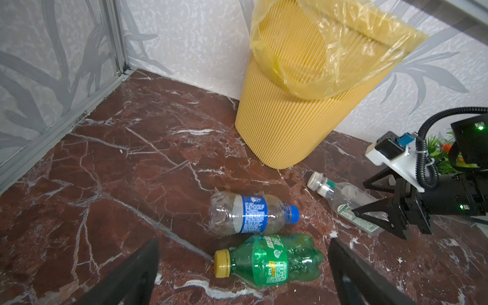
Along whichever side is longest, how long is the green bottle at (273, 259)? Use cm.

About 16.1 cm.

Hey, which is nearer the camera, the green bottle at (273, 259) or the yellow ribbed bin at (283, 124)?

The green bottle.

